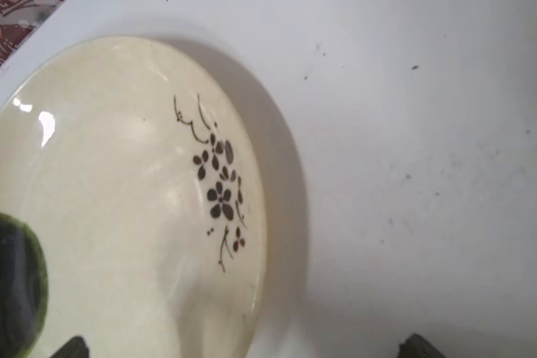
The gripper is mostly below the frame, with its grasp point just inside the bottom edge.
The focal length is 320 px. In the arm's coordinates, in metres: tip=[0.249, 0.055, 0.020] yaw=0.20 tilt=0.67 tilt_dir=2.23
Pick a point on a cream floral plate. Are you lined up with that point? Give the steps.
Cream floral plate: at (111, 241)
Spot straight below the gripper: (241, 352)
Error right in the image: about -0.063 m
Error up in the image: about 0.028 m
Image right, in the arm's axes = (cos(yaw), sin(yaw)) = (cos(0.20), sin(0.20)) = (0.980, 0.199)
Image up, in the arm's axes = (-sin(yaw), cos(yaw)) = (-0.199, 0.980)
Move = error right * image right + error up * image up = -0.063 * (0.980, 0.199) + 0.028 * (-0.199, 0.980) = (-0.067, 0.015) m
New position = tip + move = (0.249, 0.055) + (-0.067, 0.015) = (0.182, 0.070) m
Distance to move = sqrt((-0.067)^2 + 0.015^2) = 0.069 m
Lined up (within 0.02 m)? 0.069 >= 0.02, so no
